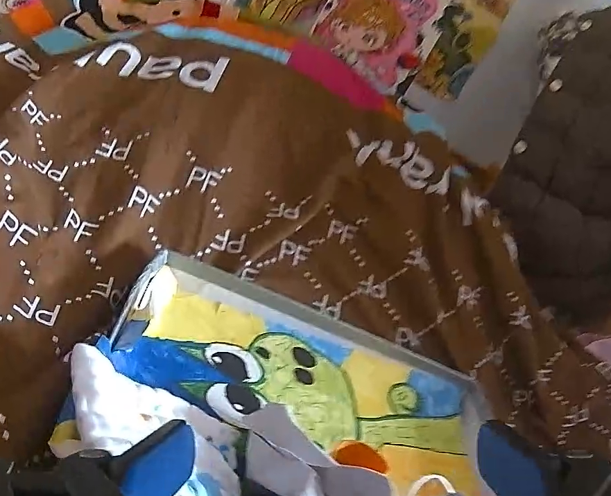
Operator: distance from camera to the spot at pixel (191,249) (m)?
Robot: 0.495 metres
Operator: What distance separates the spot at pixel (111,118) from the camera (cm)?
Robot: 52.5 centimetres
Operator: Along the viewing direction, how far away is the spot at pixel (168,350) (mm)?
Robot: 402 millimetres
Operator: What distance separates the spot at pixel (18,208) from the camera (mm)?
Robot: 370 millimetres
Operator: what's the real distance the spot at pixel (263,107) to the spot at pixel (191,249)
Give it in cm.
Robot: 22.8 centimetres
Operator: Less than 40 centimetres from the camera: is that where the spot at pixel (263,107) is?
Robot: No
